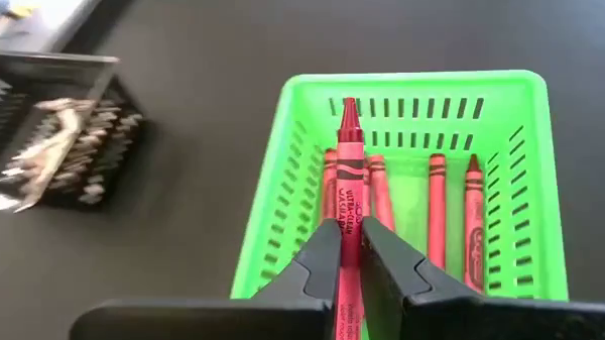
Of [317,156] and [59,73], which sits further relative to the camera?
[59,73]

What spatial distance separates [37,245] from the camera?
0.246 metres

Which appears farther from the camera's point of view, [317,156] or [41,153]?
[41,153]

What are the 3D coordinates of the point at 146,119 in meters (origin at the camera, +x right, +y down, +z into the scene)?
(-0.130, -0.042, 0.273)

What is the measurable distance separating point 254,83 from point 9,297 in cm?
23.8

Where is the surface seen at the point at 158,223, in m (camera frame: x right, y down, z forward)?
(-0.100, 0.037, 0.226)

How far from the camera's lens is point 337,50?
0.817 feet

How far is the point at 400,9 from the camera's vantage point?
24.9 cm

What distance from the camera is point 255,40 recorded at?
277mm

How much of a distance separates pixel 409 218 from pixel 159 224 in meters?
0.165

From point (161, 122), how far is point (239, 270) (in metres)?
0.176

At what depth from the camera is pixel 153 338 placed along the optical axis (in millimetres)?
35

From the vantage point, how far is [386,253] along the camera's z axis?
0.075 m

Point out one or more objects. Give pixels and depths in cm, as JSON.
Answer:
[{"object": "green bin", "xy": [522, 143], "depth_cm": 14.0}, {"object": "red crayon", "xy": [349, 164], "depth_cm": 9.7}]

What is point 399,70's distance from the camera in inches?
8.91

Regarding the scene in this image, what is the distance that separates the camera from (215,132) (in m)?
0.247

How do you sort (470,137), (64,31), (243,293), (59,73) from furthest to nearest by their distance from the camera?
(64,31)
(59,73)
(470,137)
(243,293)

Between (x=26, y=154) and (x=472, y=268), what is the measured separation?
1.119 feet
